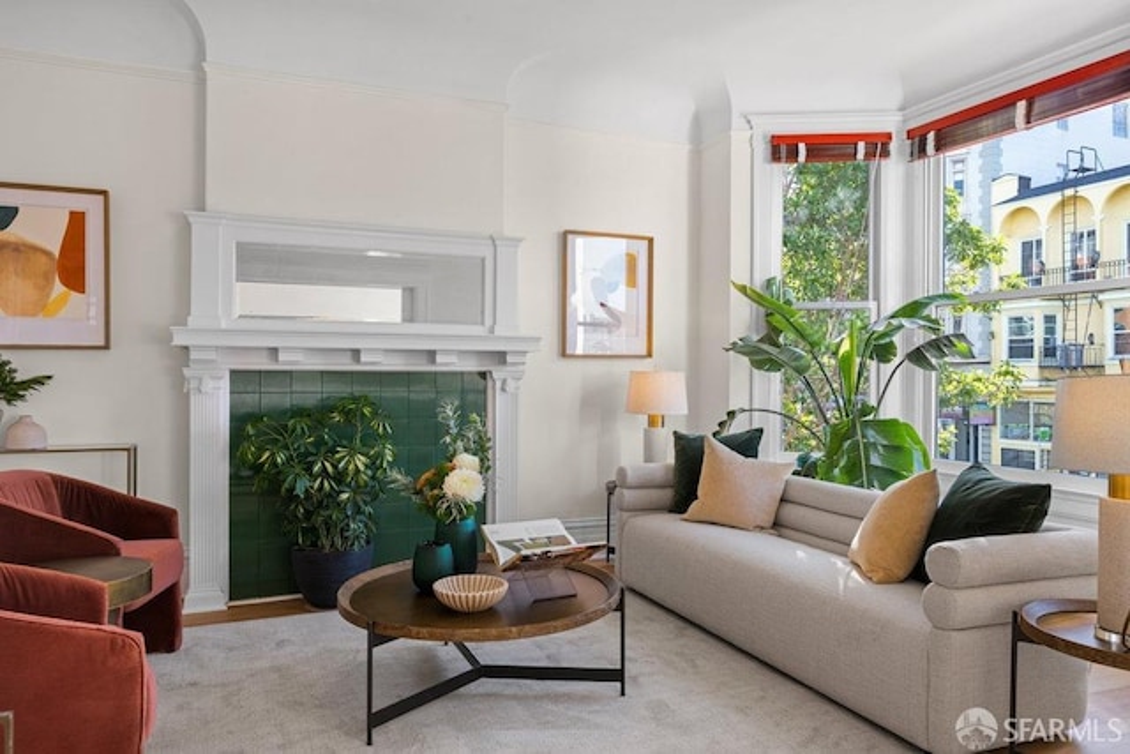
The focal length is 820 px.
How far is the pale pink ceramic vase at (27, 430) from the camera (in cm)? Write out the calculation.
Endpoints: (0, 446), (48, 445)
Actual span ≈ 22.3 cm
Span in pixels = sqrt((48 - 0)^2 + (446 - 445)^2) = 48 px
Depth = focal length * actual span / span in pixels = 820 * 22.3 / 48 = 381.0 cm
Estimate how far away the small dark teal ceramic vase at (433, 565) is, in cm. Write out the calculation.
Endpoints: (430, 541), (430, 594)
Actual span ≈ 18.8 cm
Span in pixels = 594 - 541 = 53 px
Depth = focal length * actual span / span in pixels = 820 * 18.8 / 53 = 290.9 cm
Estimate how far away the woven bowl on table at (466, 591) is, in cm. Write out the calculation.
Endpoints: (432, 589), (508, 589)
Actual span ≈ 25.6 cm
Span in pixels = 508 - 432 = 76 px
Depth = focal length * actual span / span in pixels = 820 * 25.6 / 76 = 276.2 cm
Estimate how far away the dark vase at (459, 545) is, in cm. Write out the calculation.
Endpoints: (466, 517), (466, 573)
Actual span ≈ 20.5 cm
Span in pixels = 573 - 517 = 56 px
Depth = focal length * actual span / span in pixels = 820 * 20.5 / 56 = 300.2 cm
